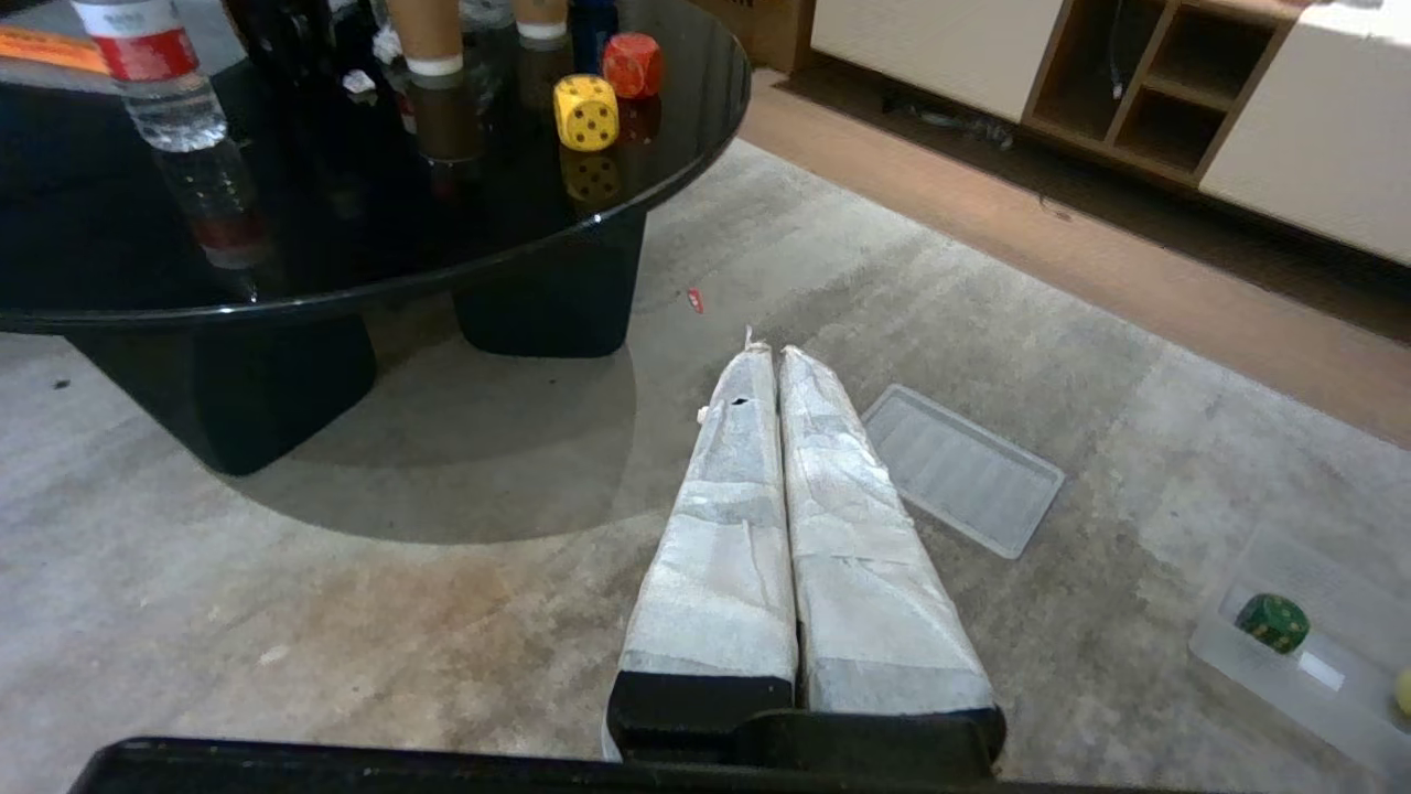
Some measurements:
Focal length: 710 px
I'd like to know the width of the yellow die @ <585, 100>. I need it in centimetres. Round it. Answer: 6 centimetres
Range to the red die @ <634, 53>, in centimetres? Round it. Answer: 71 centimetres
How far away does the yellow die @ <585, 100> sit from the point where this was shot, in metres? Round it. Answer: 0.62 metres
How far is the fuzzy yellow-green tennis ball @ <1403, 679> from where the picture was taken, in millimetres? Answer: 759 millimetres
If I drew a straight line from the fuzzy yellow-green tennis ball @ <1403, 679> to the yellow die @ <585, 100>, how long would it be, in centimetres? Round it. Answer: 103 centimetres
